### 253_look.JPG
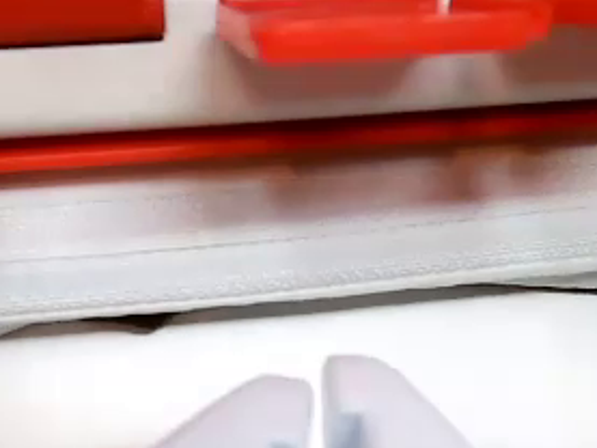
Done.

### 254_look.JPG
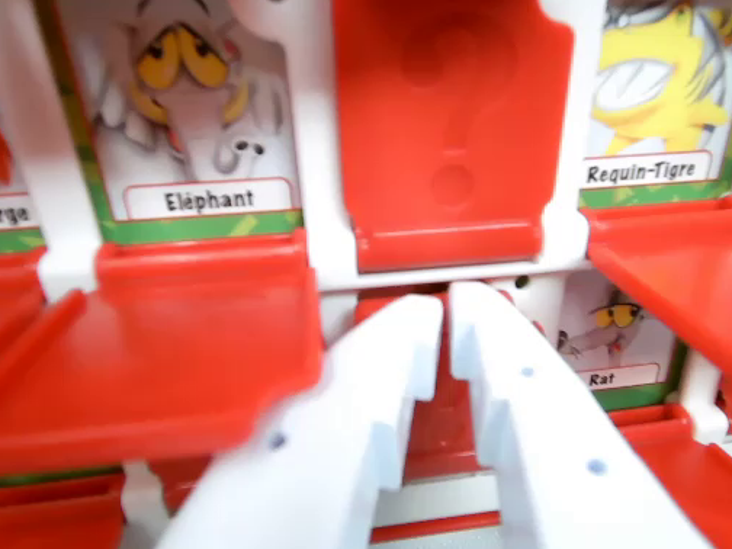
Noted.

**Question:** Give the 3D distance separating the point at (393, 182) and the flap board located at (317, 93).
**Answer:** 0.014 metres

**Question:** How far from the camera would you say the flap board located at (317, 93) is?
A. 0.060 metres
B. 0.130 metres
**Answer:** A.

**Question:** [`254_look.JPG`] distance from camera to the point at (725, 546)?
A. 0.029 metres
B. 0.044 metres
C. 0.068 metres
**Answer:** C.

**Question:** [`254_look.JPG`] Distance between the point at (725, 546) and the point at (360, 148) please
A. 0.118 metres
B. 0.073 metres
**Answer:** B.

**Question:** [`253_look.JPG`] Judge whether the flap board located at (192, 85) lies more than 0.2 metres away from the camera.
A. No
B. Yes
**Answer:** A.

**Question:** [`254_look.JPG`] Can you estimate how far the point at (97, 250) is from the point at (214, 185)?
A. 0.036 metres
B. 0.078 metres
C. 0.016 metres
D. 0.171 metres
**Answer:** C.

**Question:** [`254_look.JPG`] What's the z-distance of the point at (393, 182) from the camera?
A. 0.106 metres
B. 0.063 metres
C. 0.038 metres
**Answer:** B.

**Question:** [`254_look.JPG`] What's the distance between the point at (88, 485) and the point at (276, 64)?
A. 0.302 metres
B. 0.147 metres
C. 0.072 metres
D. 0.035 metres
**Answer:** C.

